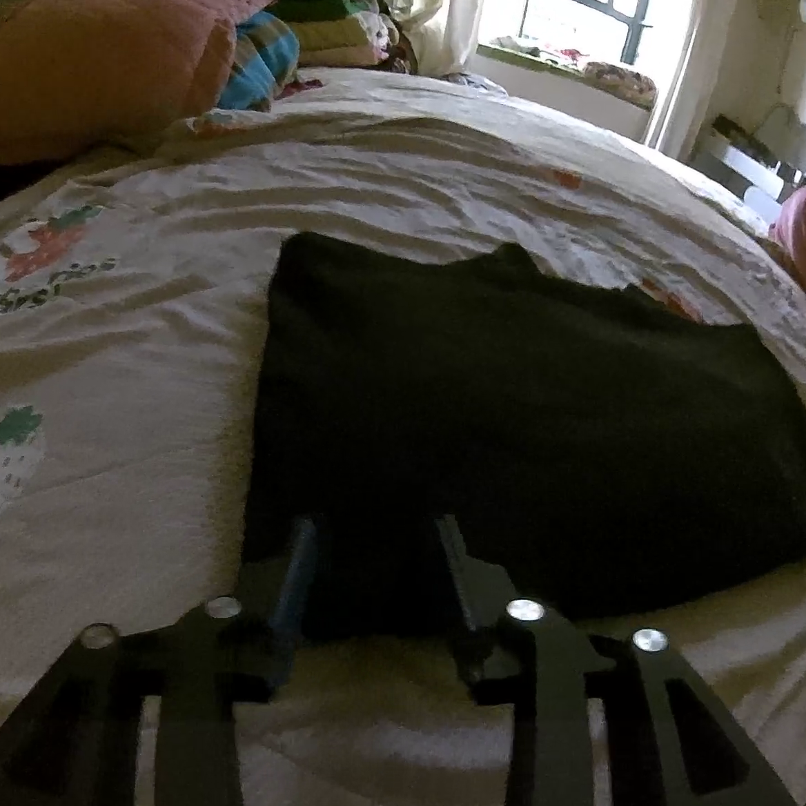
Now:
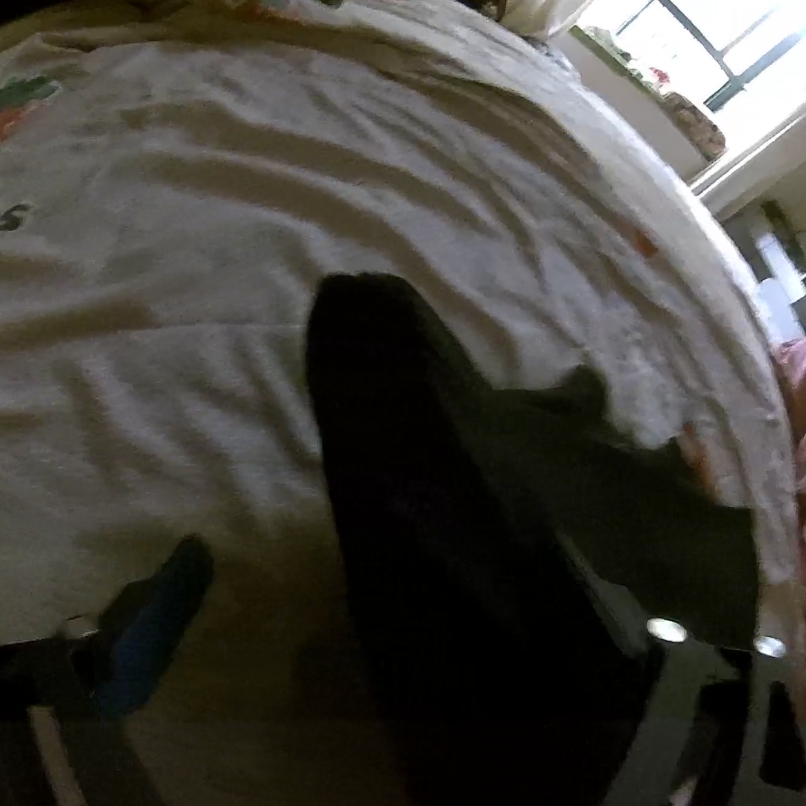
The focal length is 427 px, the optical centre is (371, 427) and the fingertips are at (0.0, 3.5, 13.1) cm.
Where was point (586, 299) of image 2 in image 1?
[514, 223]
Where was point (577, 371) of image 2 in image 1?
[501, 251]
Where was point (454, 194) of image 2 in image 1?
[383, 191]
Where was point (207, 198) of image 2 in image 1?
[222, 231]
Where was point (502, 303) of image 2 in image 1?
[438, 234]
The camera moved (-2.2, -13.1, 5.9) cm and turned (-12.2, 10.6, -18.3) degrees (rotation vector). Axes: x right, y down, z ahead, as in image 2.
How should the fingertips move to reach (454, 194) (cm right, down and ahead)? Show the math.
In image 1: (383, 191)
Lens distortion: too large to triangulate
Depth ≈ 24.0 cm
Right of the camera ≈ 5.3 cm
Down from the camera ≈ -14.9 cm
From the fingertips = (right, down, depth) - fingertips = (5.3, -14.9, 24.0) - (0.0, 3.5, 13.1) = (5.3, -18.4, 10.9) cm
Between the fingers? no
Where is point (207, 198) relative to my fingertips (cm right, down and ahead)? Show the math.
In image 1: (222, 231)
Lens distortion: too large to triangulate
Depth ≈ 16.0 cm
Right of the camera ≈ -7.3 cm
Down from the camera ≈ -10.2 cm
From the fingertips = (right, down, depth) - fingertips = (-7.3, -10.2, 16.0) - (0.0, 3.5, 13.1) = (-7.3, -13.7, 2.9) cm
Between the fingers? no
